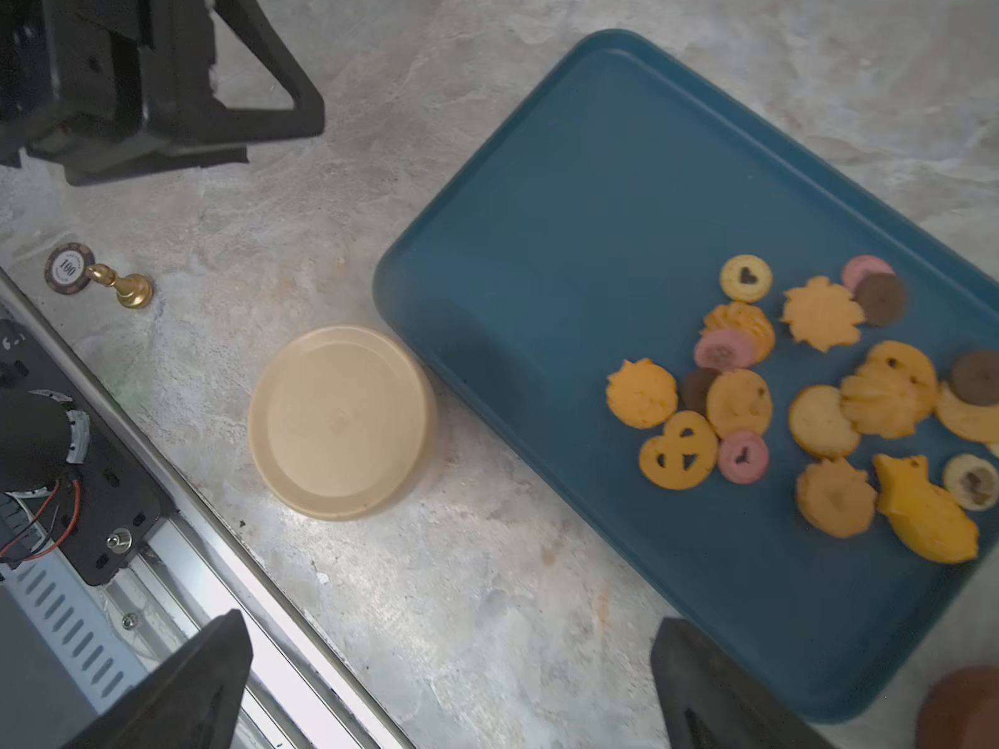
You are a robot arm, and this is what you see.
Query: The arm nudges the cookies at [889, 391] directly toward the poker chip at [69, 270]. In which image direction does the cookies at [889, 391] move, right or left?
Result: left
Query: A tray lid slides in from the camera's right side. Which is hidden first: the poker chip at [69, 270] or the cookies at [889, 391]?
Result: the cookies
Query: If a level laser beam moves upward across the image from its bottom, which of the poker chip at [69, 270] or the cookies at [889, 391] does it cross first?
Result: the cookies
